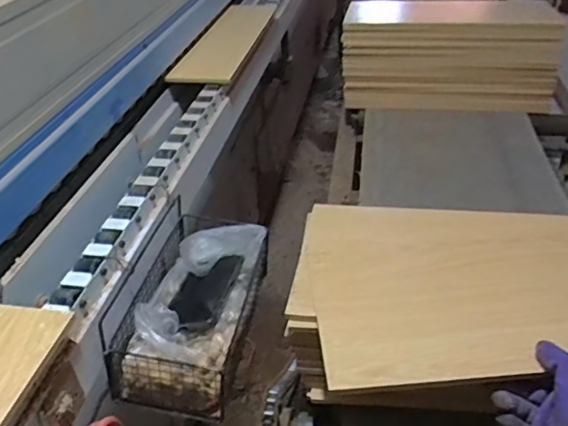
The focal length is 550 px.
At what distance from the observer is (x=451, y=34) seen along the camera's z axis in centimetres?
136.9

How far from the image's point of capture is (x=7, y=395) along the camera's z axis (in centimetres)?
44.9

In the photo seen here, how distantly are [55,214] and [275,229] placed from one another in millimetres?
1504

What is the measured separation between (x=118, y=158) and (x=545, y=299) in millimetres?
653

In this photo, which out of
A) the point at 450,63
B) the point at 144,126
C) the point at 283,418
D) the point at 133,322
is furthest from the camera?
the point at 450,63

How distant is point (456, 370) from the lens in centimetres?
53.3

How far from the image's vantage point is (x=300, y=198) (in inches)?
93.65

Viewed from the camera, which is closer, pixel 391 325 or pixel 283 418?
pixel 391 325

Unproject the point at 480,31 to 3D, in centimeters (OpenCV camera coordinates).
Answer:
(49.1, -45.3, 138.2)

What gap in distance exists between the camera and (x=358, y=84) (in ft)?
4.791

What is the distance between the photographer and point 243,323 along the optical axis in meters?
0.688

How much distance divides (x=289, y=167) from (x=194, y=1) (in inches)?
49.31

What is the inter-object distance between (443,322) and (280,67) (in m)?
1.374

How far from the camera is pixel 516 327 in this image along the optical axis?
582mm

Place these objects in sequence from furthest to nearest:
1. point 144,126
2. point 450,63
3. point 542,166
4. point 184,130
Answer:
point 450,63
point 542,166
point 144,126
point 184,130

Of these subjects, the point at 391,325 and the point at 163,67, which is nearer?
the point at 391,325

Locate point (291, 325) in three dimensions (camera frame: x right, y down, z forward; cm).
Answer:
(0.9, 12.7, 62.8)

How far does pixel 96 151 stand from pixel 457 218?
0.522 metres

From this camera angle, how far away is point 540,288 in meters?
0.634

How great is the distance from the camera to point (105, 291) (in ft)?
1.975

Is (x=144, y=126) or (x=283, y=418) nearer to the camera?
(x=283, y=418)

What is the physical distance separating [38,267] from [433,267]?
579 mm

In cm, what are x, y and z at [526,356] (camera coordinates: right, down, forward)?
(23.4, 13.8, 54.1)
